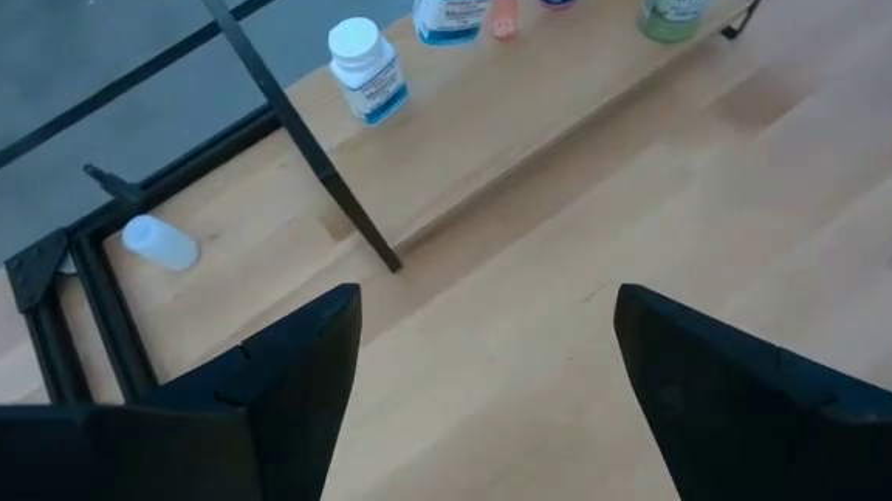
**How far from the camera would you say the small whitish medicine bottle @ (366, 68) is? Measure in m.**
0.385 meters.

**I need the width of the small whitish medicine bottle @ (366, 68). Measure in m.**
I'd put it at 0.052 meters.

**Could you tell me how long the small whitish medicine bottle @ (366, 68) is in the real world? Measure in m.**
Probably 0.086 meters.

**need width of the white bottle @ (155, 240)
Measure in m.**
0.033 meters

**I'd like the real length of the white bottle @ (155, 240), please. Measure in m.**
It's 0.068 meters long.

